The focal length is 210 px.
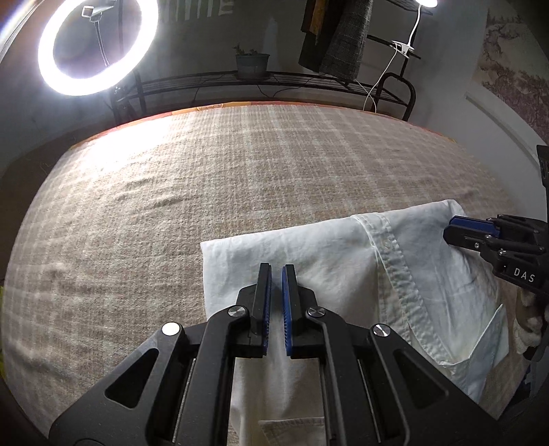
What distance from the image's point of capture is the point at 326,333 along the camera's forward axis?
6.3 centimetres

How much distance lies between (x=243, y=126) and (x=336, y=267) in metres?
0.222

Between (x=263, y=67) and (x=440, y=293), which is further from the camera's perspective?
(x=263, y=67)

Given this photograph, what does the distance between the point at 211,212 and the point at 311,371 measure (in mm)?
140

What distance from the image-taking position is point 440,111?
952 mm

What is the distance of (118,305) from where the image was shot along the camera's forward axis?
116mm

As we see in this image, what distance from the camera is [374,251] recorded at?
128 mm

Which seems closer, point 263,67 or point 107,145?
point 107,145

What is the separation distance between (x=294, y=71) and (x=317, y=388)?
1489 millimetres

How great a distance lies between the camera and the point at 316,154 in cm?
23.5

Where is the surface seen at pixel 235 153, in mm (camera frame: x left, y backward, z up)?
(44, -221, 69)

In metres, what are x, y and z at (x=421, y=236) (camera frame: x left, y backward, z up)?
(-0.118, -0.142, -0.016)

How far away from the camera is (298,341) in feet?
0.208

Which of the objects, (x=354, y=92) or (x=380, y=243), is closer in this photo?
(x=380, y=243)

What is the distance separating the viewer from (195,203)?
6.98 inches

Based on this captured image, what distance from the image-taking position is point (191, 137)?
0.797 feet

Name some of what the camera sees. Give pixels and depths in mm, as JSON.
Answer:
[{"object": "plaid blanket", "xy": [206, 191], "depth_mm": 185}, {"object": "white shirt", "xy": [343, 260], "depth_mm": 123}]

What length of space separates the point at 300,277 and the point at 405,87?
169.1 centimetres
